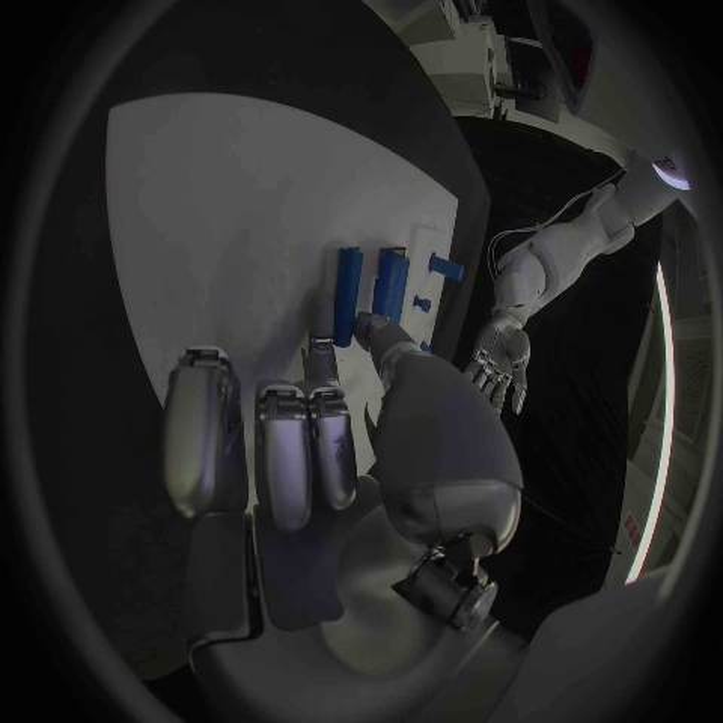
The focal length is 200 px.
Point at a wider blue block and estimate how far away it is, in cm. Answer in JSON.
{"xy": [389, 282], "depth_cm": 15.0}
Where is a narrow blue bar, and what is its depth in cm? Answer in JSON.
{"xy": [348, 294], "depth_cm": 13.5}
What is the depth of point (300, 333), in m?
0.14
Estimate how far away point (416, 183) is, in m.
0.18
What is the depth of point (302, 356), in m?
0.14
